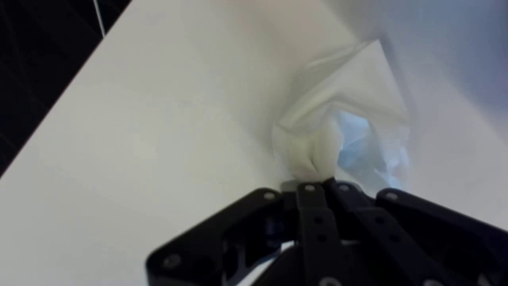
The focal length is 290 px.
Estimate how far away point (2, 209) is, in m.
0.21
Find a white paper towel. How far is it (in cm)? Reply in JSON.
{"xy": [341, 130], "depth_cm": 15.3}
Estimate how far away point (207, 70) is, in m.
0.17
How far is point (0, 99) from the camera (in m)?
0.41
